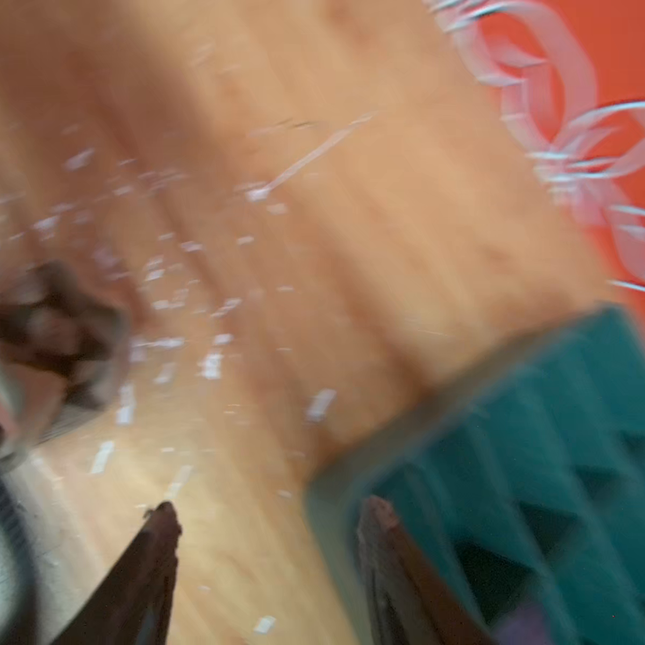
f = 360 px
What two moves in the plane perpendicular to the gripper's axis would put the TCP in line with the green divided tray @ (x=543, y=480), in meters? 0.214 meters right; 0.148 meters down.
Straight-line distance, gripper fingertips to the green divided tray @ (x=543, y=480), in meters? 0.292 meters.
